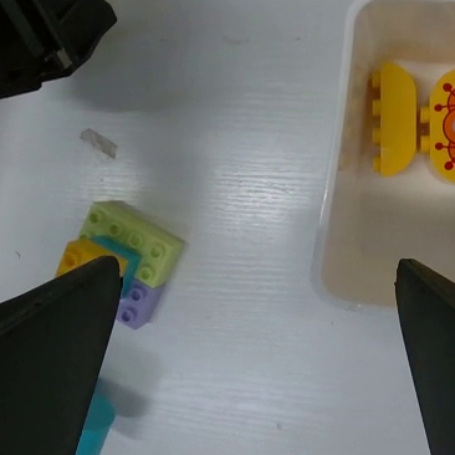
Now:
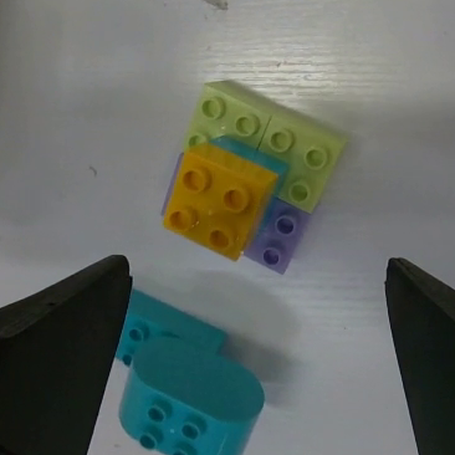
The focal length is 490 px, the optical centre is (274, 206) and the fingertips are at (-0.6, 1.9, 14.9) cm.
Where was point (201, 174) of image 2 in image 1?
[75, 256]
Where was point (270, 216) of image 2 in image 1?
[127, 289]
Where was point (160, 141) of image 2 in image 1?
[63, 236]
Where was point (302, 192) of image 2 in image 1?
[147, 274]
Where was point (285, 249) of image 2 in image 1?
[136, 312]
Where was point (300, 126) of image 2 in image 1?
[149, 232]
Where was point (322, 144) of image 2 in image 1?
[161, 244]
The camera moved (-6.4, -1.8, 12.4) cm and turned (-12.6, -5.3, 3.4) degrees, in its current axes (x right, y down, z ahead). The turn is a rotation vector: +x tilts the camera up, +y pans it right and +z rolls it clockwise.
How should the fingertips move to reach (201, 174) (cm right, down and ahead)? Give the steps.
Match in image 1: (75, 256)
Lens distortion: small
With the camera's turn undone = (75, 256) rotated by (12.6, 5.3, -3.4) degrees = (126, 158)
Parallax in x = 126 - 201 = -75 px
Pixels from centre = 126 - 274 = -148 px
Depth = (focal length * move right - pixels from centre * move ahead) / parallax = (490 * (-6.4) - (-148) * 12.4) / (-75) = (-3136 - (-1835.2)) / (-75) = -1300.8 / (-75) = 17.3 cm
Right of the camera = (x - centre x) * depth / focal length = (201 - 274) * 17.3 / 490 = -2.6 cm
Down from the camera = (y - centre y) * depth / focal length = (174 - 206) * 17.3 / 490 = -1.1 cm
Offset = (right, down, depth) - fingertips = (-2.6, -1.1, 17.3) - (-0.6, 1.9, 14.9) = (-2.0, -3.0, 2.4) cm
Is that point where the fingertips would close? no
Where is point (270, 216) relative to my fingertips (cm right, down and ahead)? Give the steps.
Match in image 1: (127, 289)
Lens distortion: small
With the camera's turn undone = (127, 289) rotated by (12.6, 5.3, -3.4) degrees = (179, 187)
Parallax in x = 179 - 270 = -91 px
Pixels from centre = 179 - 274 = -95 px
Depth = (focal length * move right - pixels from centre * move ahead) / parallax = (490 * (-6.4) - (-95) * 12.4) / (-91) = (-3136 - (-1178)) / (-91) = -1958 / (-91) = 21.5 cm
Right of the camera = (x - centre x) * depth / focal length = (270 - 274) * 21.5 / 490 = -0.2 cm
Down from the camera = (y - centre y) * depth / focal length = (216 - 206) * 21.5 / 490 = 0.4 cm
Offset = (right, down, depth) - fingertips = (-0.2, 0.4, 21.5) - (-0.6, 1.9, 14.9) = (0.4, -1.5, 6.6) cm
Is that point where the fingertips would close? no
